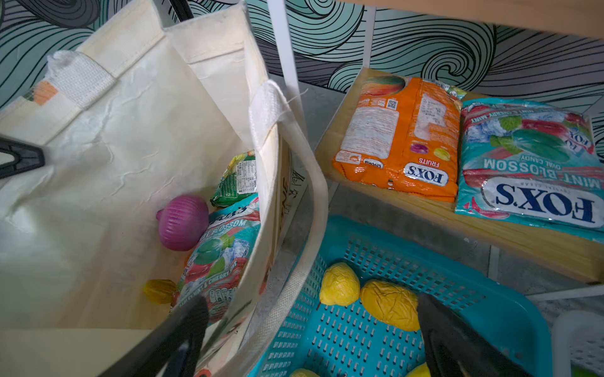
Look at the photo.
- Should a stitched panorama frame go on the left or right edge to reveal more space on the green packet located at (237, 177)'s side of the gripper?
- Left
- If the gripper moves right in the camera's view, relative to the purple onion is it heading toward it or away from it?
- Away from it
